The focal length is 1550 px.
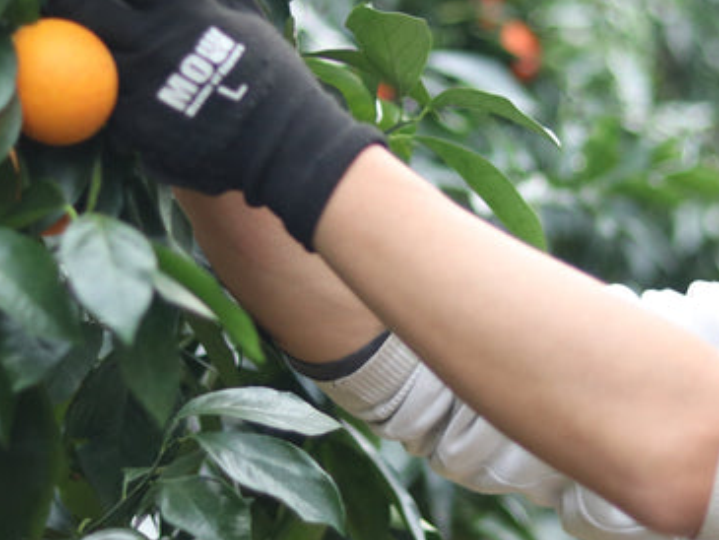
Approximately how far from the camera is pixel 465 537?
2.12m

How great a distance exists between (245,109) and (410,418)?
45 centimetres

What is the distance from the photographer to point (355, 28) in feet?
3.94

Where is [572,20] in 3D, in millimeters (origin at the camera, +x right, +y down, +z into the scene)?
(431, -505, 3112)

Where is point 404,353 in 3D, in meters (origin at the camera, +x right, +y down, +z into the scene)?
(0.04, 0.07, 1.30)

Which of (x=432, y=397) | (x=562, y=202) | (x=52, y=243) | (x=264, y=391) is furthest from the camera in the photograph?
(x=562, y=202)

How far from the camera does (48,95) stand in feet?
2.81

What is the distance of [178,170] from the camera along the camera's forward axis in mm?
944

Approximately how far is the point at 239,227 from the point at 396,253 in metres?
0.30

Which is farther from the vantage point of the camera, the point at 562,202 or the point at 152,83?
the point at 562,202

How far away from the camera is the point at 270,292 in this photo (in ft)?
4.07

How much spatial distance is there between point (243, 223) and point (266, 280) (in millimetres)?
51

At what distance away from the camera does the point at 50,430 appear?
0.86 metres

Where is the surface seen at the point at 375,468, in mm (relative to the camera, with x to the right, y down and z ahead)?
(13, 160, 1263)

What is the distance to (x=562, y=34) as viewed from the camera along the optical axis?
312cm

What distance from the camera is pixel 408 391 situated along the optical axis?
131cm

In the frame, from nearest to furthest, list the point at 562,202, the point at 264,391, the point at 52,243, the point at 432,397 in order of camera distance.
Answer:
the point at 52,243, the point at 264,391, the point at 432,397, the point at 562,202

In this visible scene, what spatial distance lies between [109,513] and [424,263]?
275 mm

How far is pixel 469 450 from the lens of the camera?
1336 mm

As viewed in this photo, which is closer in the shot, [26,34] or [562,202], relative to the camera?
[26,34]

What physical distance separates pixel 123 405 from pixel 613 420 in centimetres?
32

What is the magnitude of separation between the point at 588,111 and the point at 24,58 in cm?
239

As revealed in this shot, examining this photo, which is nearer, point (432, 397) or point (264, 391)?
point (264, 391)
